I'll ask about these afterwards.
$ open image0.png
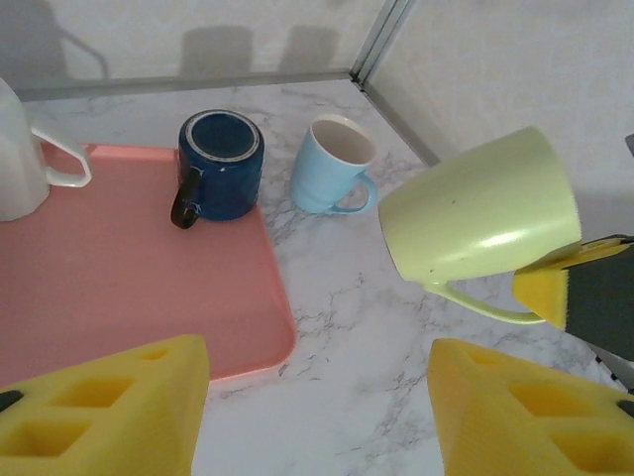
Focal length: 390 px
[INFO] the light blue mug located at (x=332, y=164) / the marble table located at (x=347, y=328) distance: 178 millimetres.
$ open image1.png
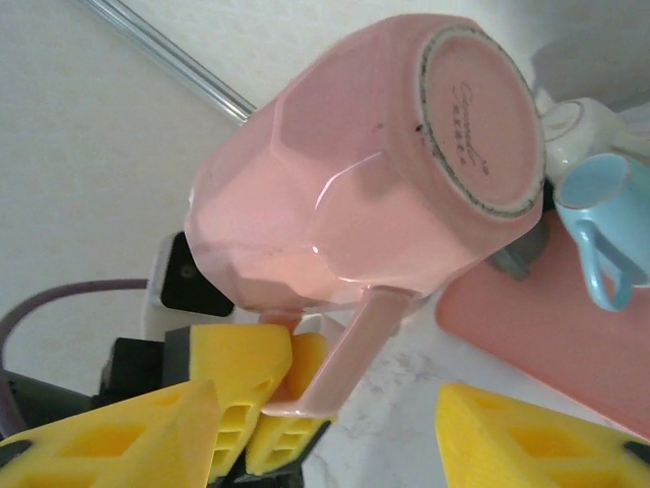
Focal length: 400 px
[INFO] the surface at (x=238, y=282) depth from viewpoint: 139 millimetres.
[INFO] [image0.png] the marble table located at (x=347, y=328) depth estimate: 419 millimetres.
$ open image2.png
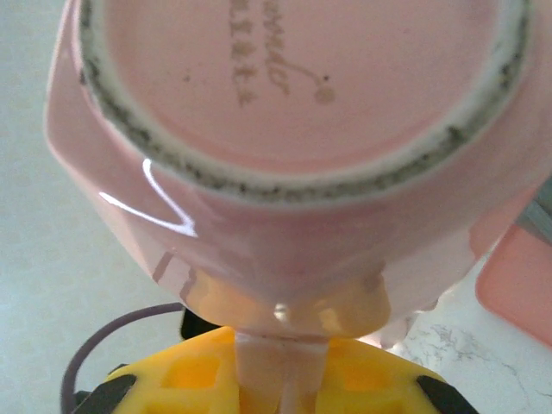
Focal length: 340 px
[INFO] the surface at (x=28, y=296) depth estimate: 617 millimetres.
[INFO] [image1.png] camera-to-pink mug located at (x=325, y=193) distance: 88 millimetres.
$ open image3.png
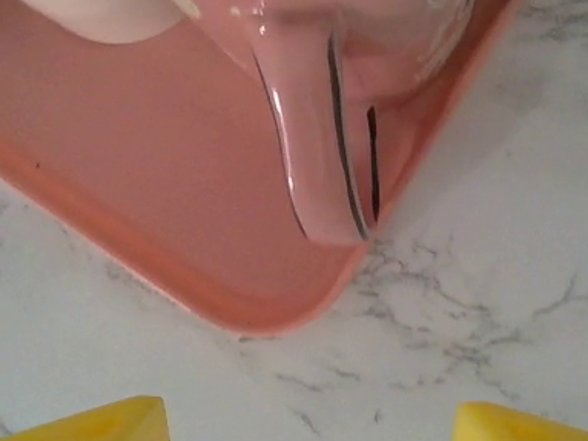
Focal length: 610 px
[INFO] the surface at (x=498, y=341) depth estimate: 198 millimetres.
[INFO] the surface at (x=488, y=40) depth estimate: 196 millimetres.
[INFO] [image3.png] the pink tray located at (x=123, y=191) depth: 222 millimetres.
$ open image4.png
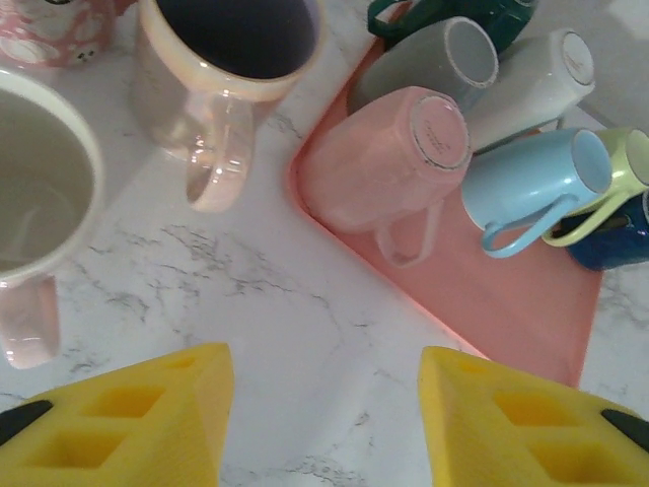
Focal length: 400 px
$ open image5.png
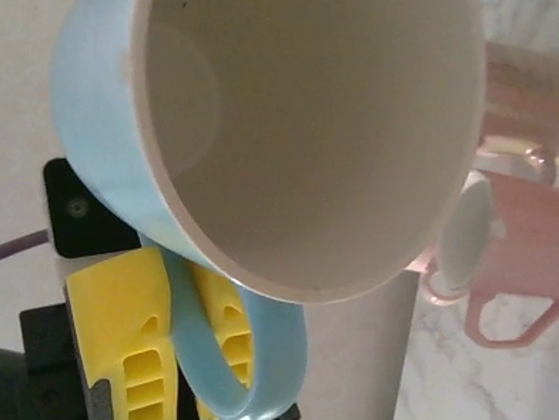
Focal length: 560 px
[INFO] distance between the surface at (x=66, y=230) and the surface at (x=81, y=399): 66 millimetres.
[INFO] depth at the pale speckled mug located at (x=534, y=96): 437 millimetres.
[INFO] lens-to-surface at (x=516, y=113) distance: 438 millimetres.
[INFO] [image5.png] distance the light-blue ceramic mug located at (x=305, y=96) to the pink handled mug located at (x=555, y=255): 267 millimetres.
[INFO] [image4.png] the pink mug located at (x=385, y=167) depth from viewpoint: 231 millimetres.
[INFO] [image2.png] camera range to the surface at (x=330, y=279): 53 millimetres.
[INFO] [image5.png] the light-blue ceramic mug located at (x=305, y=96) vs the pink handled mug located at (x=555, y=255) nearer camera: The light-blue ceramic mug.
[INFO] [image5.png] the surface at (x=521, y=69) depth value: 440 millimetres.
